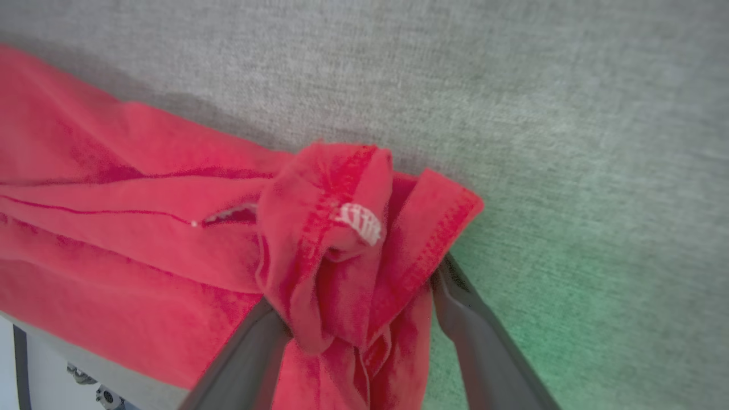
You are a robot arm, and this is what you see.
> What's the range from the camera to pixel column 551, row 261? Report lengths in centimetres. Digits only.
8.1
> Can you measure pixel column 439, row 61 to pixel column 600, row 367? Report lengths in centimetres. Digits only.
10.3
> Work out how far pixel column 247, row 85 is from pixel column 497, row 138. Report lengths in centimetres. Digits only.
8.3
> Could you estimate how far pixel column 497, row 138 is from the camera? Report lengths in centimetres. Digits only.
7.9
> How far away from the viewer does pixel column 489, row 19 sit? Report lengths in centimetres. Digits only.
7.5
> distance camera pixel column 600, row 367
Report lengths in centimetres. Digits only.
8.2
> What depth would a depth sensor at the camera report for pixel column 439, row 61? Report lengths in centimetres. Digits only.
8.0
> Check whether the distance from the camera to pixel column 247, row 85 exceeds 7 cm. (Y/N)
Y
